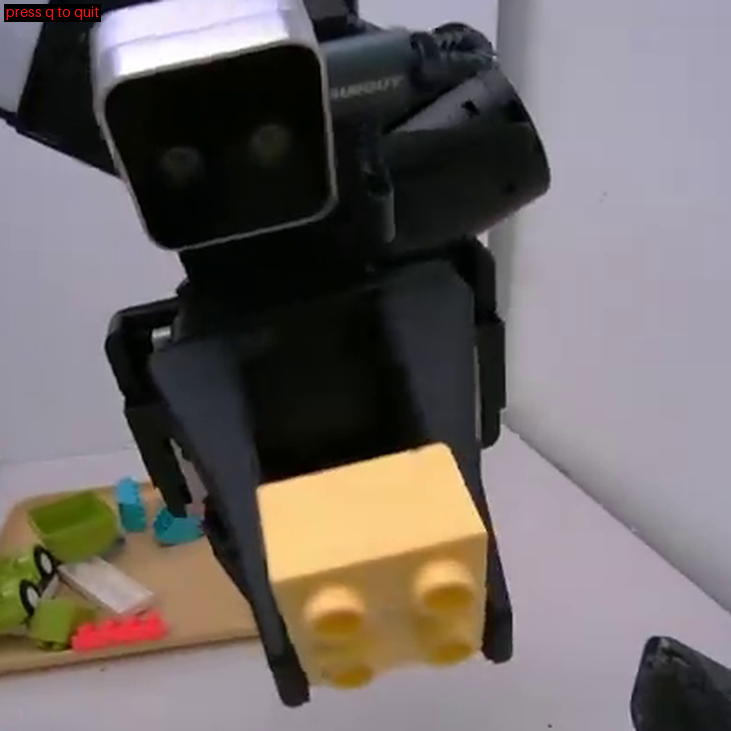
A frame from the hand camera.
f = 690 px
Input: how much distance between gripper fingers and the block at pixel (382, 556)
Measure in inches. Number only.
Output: 0.8
